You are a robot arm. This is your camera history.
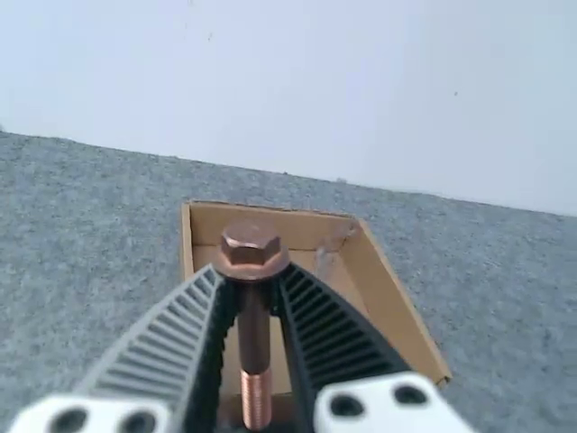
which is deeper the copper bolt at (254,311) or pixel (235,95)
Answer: pixel (235,95)
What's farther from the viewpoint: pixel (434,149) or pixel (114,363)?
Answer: pixel (434,149)
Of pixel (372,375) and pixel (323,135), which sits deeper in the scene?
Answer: pixel (323,135)
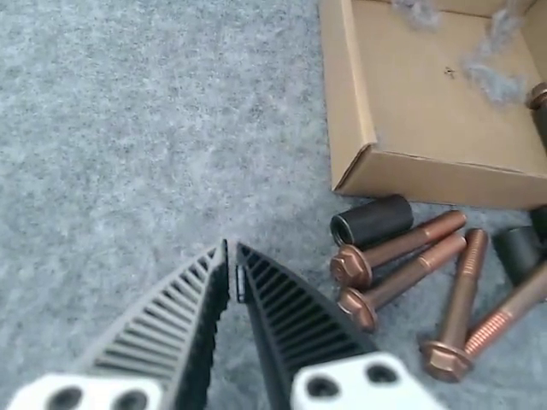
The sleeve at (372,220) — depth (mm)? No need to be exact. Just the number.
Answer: 171
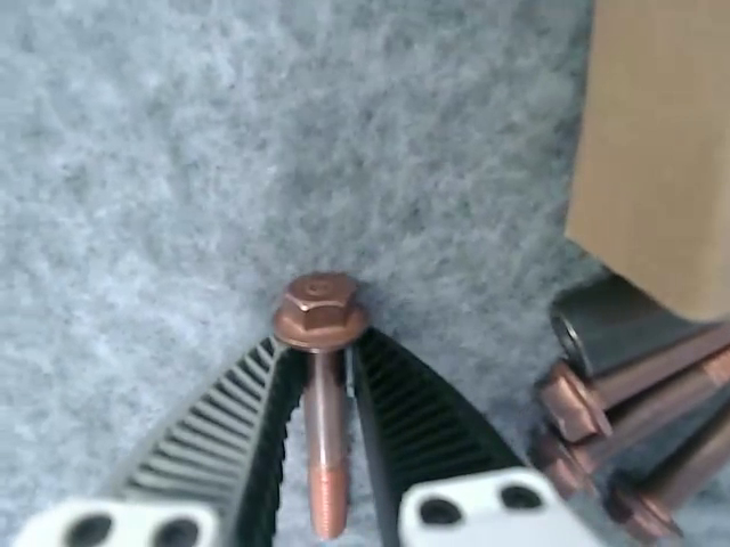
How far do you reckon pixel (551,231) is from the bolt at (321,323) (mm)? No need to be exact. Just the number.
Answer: 57
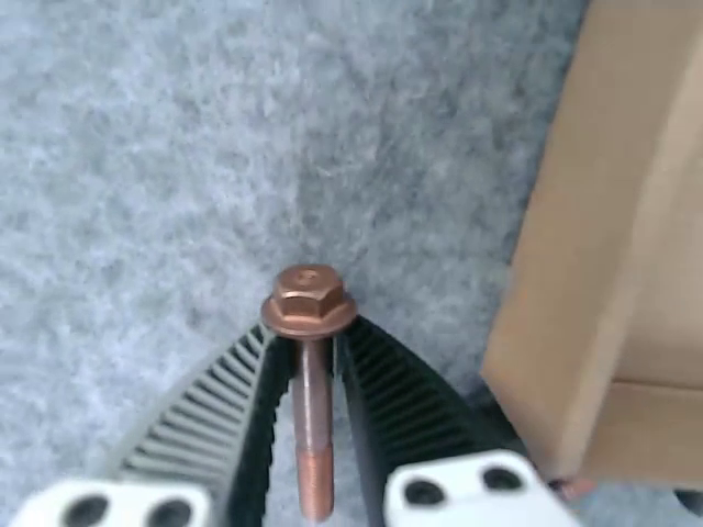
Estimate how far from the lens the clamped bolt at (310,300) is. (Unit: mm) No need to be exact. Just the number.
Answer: 106
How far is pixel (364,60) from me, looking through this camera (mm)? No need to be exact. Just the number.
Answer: 110
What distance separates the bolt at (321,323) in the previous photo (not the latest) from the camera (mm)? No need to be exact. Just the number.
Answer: 108
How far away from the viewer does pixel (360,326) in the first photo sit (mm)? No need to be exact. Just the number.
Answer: 94
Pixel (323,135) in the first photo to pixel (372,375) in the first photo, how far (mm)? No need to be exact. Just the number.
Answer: 489
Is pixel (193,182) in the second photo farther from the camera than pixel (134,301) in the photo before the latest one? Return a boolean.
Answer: true
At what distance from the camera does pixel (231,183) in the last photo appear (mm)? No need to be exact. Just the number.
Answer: 118
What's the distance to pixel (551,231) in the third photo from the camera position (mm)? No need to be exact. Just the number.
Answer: 119
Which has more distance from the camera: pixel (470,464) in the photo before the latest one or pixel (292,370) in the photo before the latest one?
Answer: pixel (292,370) in the photo before the latest one
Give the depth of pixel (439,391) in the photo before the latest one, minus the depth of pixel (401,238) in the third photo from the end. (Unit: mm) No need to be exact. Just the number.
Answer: -76
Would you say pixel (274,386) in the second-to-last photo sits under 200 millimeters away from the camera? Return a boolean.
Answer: true
